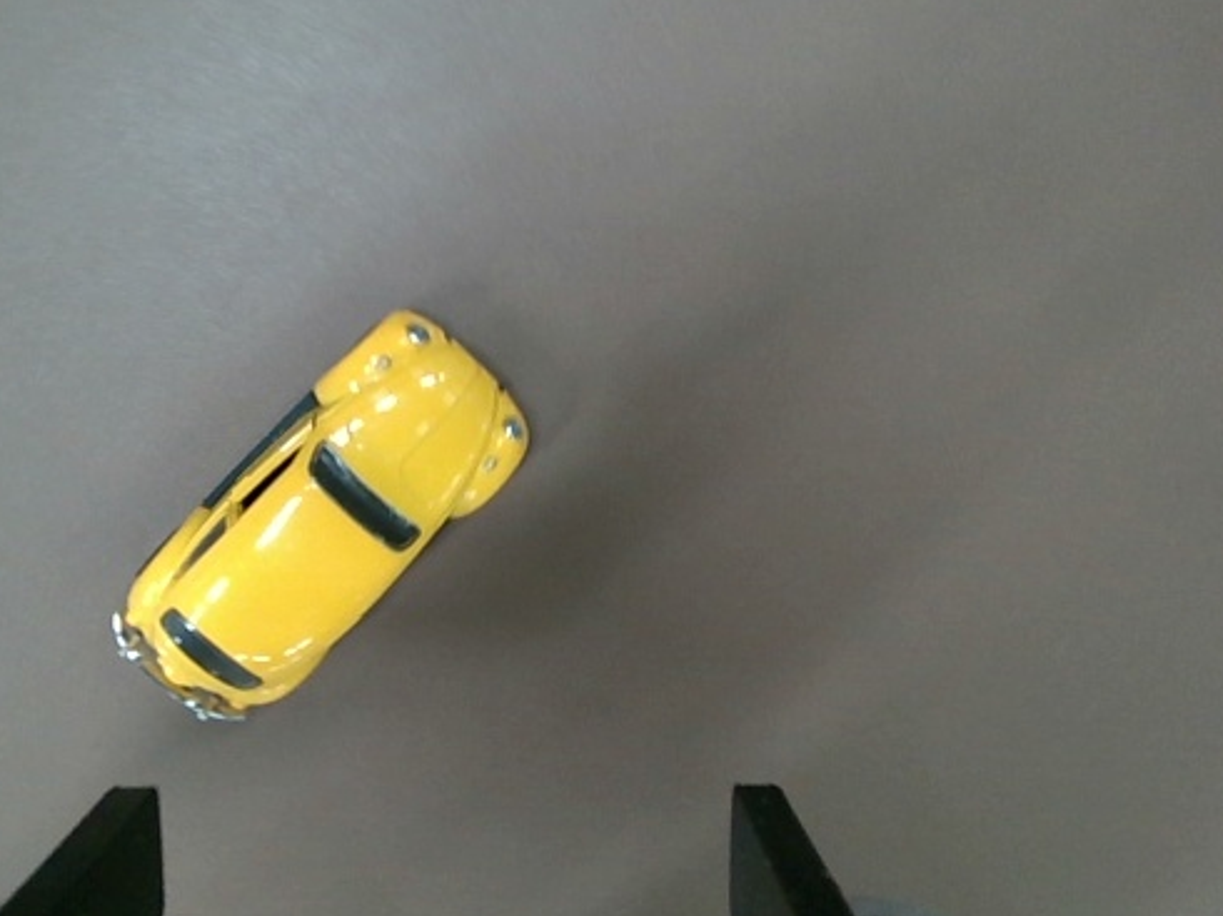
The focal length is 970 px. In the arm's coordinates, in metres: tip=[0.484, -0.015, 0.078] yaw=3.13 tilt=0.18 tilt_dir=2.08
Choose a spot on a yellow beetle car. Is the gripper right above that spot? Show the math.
Yellow beetle car: pixel (405, 438)
Where the gripper would land: (438, 601)
Gap right in the picture: about -0.006 m
Gap up in the picture: about 0.049 m
Picture right, in the arm's axes = (cos(yaw), sin(yaw)) = (cos(3.13), sin(3.13)) = (-1.000, 0.012)
Picture up, in the arm's axes = (-sin(yaw), cos(yaw)) = (-0.012, -1.000)
Move = gap right * picture right + gap up * picture up = -0.006 * (-1.000, 0.012) + 0.049 * (-0.012, -1.000) = (0.005, -0.049) m
Target = tip + move = (0.484, -0.015) + (0.005, -0.049) = (0.489, -0.064) m
Distance to move = sqrt(0.005^2 + (-0.049)^2) = 0.049 m
Lined up (within 0.02 m)? 0.049 >= 0.02, so no
